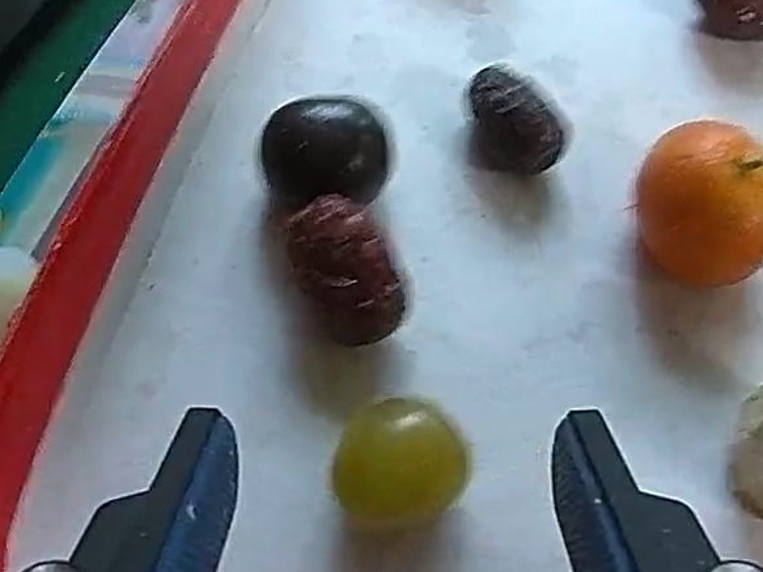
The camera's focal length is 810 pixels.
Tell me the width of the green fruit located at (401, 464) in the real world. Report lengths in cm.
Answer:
2.4 cm
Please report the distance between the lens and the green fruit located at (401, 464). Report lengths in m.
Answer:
0.132 m
